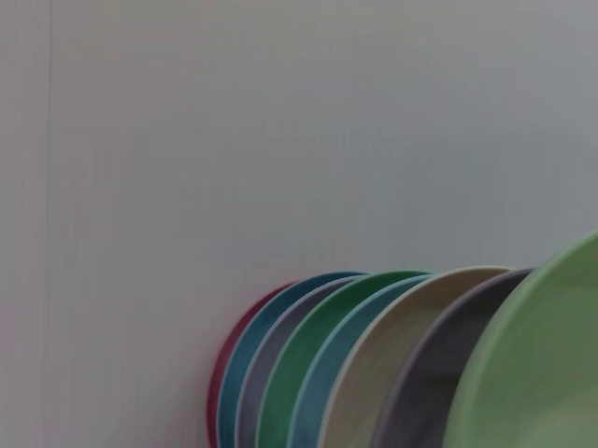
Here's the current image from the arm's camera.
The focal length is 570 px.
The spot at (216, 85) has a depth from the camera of 42.4cm.
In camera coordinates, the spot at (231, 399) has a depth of 36.0cm.
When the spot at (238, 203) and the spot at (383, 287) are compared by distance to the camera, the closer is the spot at (383, 287).
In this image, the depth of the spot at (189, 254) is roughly 41.3cm.
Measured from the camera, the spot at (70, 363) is 39.3cm away.
